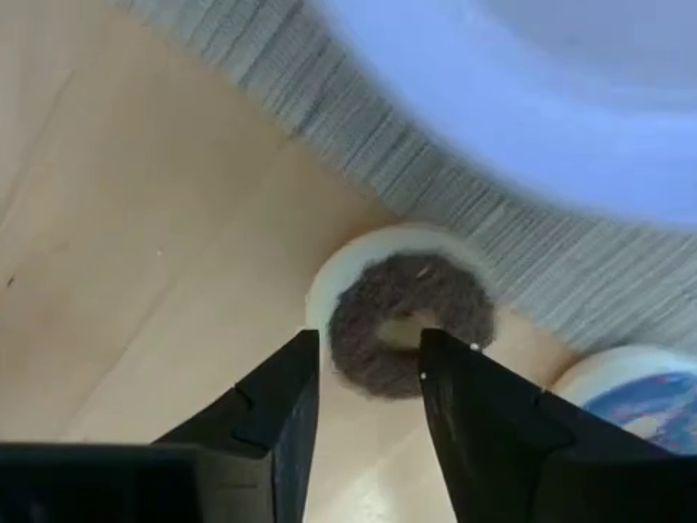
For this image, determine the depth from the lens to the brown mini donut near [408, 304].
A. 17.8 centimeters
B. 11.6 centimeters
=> B
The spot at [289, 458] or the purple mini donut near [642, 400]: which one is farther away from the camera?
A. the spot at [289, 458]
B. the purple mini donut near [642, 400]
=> B
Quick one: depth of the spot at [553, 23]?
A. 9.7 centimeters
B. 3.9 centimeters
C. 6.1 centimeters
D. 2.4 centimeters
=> A
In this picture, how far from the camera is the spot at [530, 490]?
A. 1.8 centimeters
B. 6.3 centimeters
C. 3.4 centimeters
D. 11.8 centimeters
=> B
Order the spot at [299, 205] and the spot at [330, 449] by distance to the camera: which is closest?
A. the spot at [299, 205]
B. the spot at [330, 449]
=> A
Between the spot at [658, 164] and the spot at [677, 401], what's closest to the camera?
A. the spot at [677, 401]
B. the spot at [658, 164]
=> B
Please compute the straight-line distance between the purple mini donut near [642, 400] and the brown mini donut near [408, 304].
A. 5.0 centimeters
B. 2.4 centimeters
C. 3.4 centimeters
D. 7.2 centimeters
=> D
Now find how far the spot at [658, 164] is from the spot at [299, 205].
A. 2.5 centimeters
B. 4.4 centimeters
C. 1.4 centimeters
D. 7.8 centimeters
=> D
